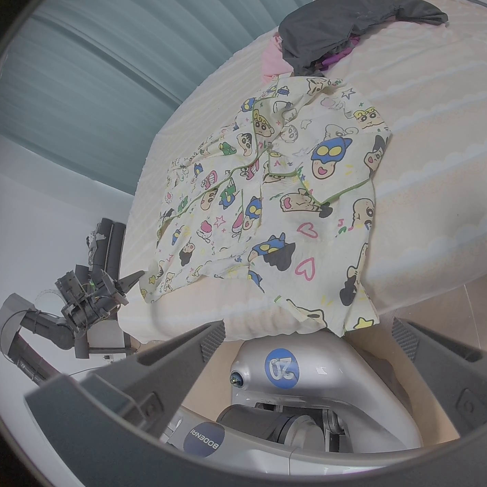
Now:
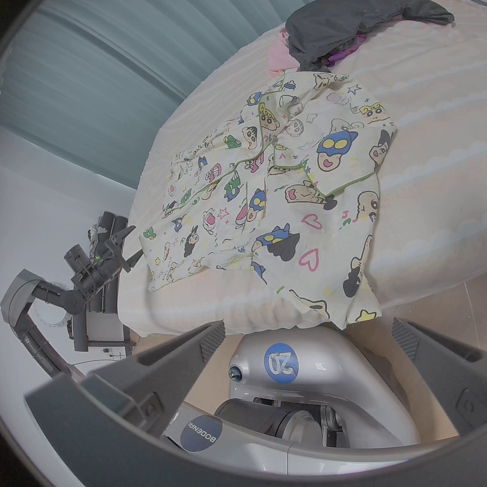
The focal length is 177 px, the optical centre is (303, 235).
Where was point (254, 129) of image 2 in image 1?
[249, 135]
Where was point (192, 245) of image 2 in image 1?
[189, 253]
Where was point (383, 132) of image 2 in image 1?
[378, 137]
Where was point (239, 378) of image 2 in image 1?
[240, 384]
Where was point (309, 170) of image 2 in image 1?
[304, 178]
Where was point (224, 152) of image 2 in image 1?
[220, 158]
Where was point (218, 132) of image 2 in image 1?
[213, 139]
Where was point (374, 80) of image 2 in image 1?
[368, 84]
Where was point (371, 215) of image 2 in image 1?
[367, 223]
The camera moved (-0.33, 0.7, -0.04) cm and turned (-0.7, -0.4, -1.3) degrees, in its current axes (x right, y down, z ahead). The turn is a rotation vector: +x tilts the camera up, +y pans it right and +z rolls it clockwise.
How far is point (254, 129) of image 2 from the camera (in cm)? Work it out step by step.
Match in image 1: (249, 135)
Lens distortion: too large to triangulate
Estimated depth ≈ 28.6 cm
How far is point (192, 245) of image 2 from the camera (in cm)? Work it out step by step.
Match in image 1: (189, 253)
Lens distortion: too large to triangulate
Estimated depth ≈ 31.1 cm
